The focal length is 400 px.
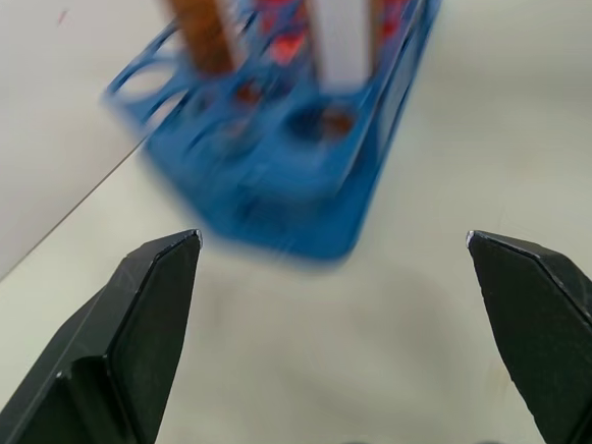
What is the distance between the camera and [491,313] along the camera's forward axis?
0.306ft

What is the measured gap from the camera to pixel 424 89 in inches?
9.14

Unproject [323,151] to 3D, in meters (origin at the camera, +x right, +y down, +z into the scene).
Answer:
(0.010, -0.026, 0.148)

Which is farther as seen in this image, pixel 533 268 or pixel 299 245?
pixel 299 245

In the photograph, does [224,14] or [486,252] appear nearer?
[486,252]

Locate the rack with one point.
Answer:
(283, 182)

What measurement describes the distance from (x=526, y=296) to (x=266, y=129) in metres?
0.113

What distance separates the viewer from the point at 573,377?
0.066 meters

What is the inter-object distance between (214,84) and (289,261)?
0.091 metres

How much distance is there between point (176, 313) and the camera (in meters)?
0.085

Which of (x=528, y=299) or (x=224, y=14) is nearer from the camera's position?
(x=528, y=299)

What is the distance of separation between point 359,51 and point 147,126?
0.327 feet

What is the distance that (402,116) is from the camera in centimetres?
22.2

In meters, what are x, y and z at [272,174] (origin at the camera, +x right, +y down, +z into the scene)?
(-0.008, -0.017, 0.145)

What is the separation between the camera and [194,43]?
0.578 feet

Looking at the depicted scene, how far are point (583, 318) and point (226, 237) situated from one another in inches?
5.83

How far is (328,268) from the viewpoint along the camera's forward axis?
169 mm

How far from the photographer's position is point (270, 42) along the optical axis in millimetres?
202
